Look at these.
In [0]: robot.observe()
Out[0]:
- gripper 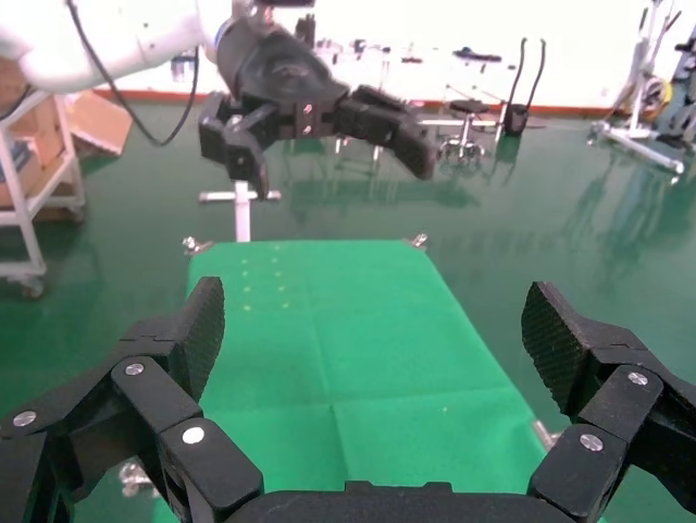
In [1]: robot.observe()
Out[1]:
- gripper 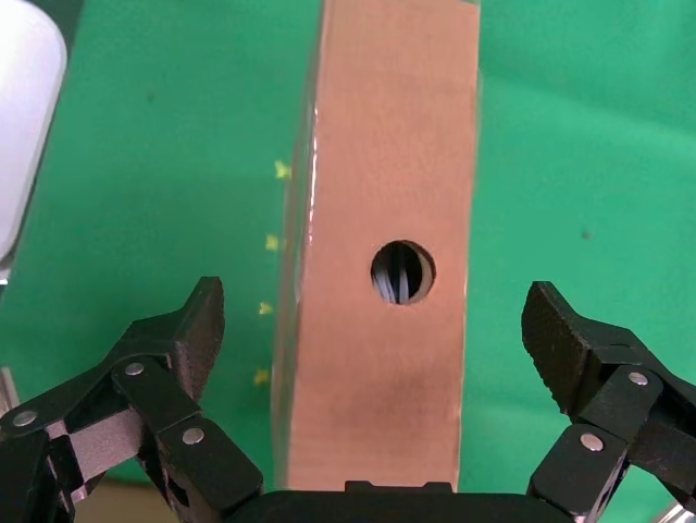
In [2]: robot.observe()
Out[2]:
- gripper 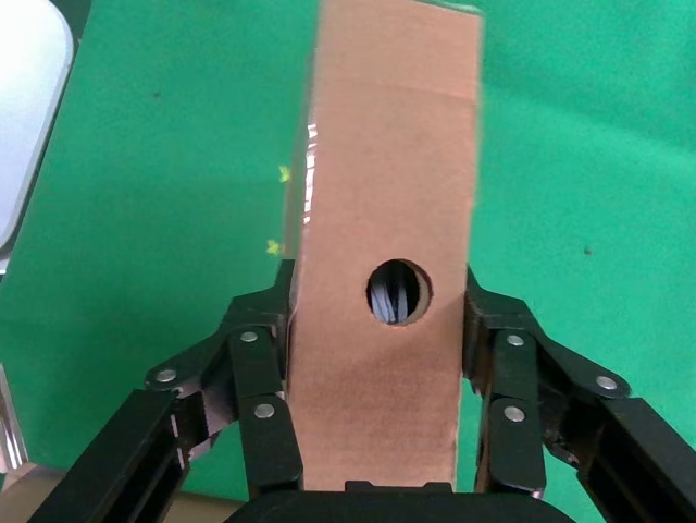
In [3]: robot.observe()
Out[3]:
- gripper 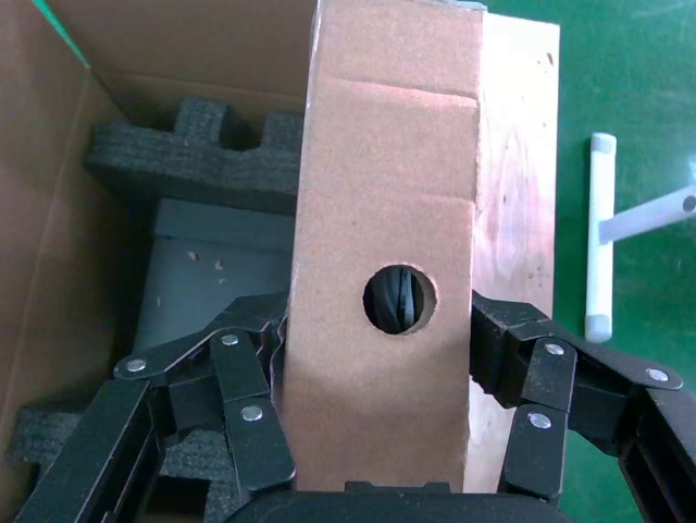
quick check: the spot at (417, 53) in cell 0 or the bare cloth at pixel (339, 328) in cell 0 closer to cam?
The bare cloth at pixel (339, 328) in cell 0 is nearer the lens.
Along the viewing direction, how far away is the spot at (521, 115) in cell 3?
121 cm, roughly.
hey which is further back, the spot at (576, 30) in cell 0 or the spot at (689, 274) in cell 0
Farther: the spot at (576, 30) in cell 0
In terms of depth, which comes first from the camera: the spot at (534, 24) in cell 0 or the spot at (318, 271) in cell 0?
The spot at (318, 271) in cell 0 is closer to the camera.
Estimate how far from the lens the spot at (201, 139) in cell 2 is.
Somewhere near 38 cm.
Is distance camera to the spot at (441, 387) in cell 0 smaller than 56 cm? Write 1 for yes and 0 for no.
0
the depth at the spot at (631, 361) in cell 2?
39 cm, roughly.
